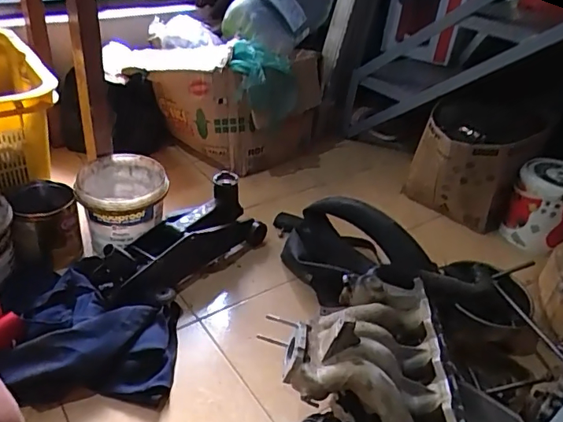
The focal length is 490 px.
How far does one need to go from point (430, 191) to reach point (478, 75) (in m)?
0.354

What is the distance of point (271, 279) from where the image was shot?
1206 mm

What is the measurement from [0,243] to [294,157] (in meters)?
0.935

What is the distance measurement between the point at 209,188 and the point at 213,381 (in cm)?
73.8

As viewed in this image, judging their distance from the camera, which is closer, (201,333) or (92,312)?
(92,312)

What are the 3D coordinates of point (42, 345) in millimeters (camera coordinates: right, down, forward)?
(-424, 238, 846)

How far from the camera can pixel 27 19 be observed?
1.520 metres

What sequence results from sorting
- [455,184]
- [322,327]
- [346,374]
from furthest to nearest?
1. [455,184]
2. [322,327]
3. [346,374]

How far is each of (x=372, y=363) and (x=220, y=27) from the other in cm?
138.0

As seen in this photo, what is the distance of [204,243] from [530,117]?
38.62 inches

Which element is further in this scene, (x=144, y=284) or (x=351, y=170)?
(x=351, y=170)

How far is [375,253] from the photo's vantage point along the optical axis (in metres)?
1.315

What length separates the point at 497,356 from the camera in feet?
3.442

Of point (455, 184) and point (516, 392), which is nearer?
point (516, 392)

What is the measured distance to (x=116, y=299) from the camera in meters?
1.008

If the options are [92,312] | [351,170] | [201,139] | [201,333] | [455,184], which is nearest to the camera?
[92,312]

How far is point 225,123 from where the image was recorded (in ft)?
4.910

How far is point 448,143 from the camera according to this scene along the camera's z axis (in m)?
1.413

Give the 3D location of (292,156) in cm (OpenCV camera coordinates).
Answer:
(3.5, -18.1, 163.1)

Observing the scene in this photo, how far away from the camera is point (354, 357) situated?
757mm

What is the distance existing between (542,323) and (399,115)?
0.836 m

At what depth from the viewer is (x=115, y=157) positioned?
1.226 meters

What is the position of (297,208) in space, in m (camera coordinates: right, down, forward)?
(0.047, -0.008, 1.512)
